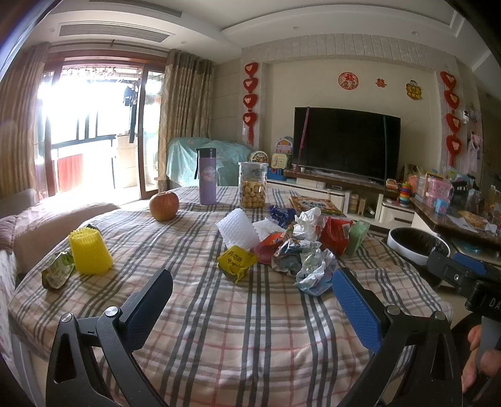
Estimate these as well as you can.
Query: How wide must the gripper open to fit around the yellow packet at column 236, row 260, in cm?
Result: 4.5 cm
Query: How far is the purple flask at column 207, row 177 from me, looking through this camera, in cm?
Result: 63.1 cm
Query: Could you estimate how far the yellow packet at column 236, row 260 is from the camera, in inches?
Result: 11.4 in
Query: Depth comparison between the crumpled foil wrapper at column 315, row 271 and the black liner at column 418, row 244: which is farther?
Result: The black liner
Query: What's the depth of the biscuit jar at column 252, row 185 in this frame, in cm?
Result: 62.5 cm
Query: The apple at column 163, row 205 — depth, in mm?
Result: 497 mm
